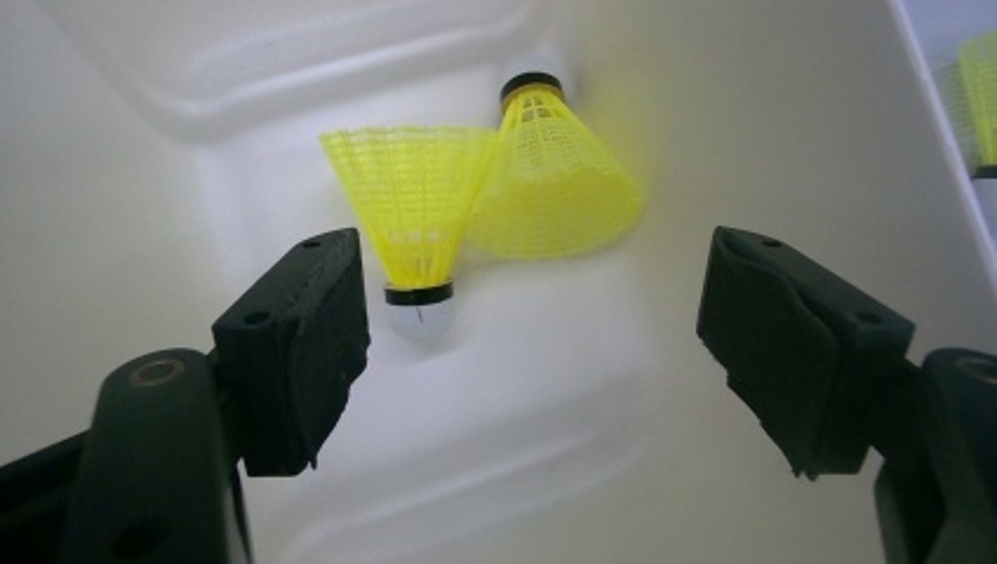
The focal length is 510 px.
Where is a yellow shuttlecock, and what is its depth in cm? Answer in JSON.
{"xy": [563, 200], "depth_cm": 19.8}
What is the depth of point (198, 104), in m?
0.215
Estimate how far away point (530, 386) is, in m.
0.215
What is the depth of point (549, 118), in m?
0.196
